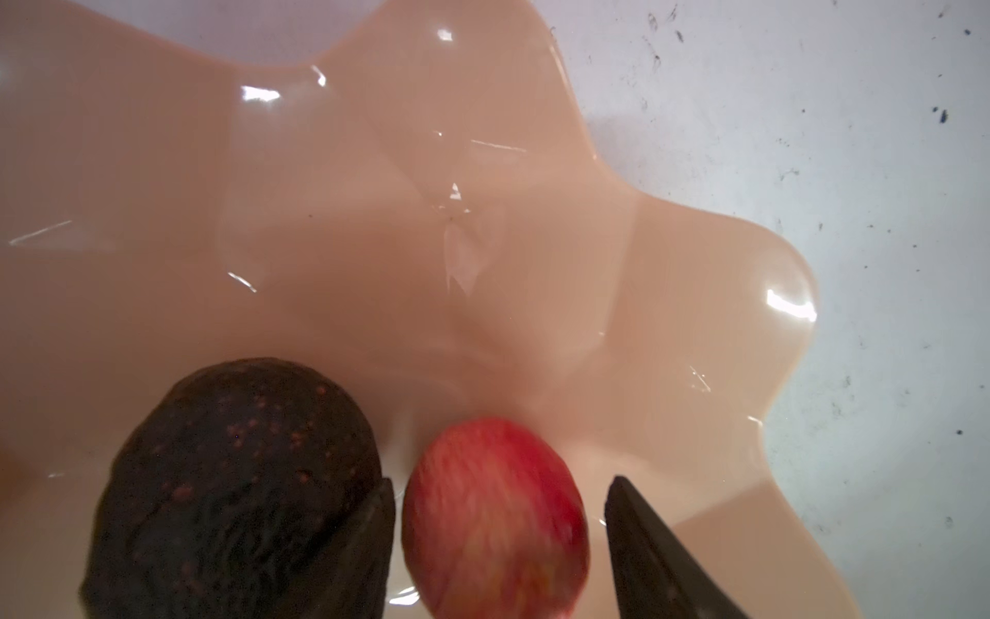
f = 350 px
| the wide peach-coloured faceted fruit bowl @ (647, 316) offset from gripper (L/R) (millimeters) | right: 48 |
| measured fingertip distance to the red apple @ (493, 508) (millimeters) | 7 |
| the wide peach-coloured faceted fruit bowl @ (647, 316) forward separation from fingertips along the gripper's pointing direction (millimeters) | 34 |
